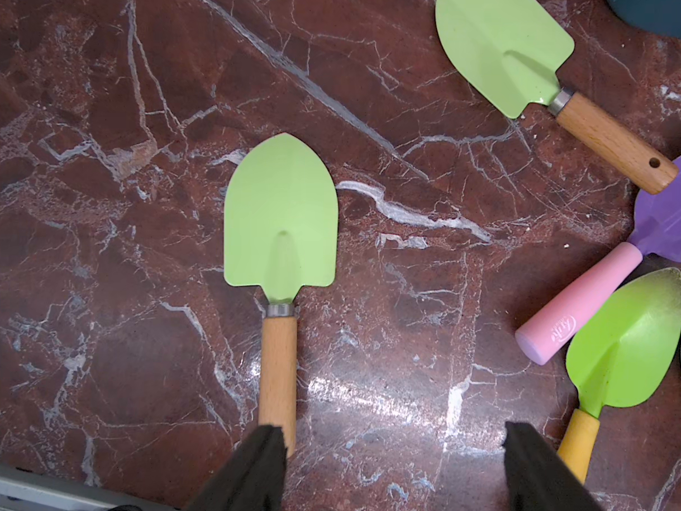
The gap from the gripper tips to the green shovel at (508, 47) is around 25.1 cm.
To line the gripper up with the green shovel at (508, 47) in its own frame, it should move 8.1 cm to the right and 7.7 cm up.
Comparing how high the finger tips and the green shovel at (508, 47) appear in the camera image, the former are lower.
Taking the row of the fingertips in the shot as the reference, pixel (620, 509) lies below it.
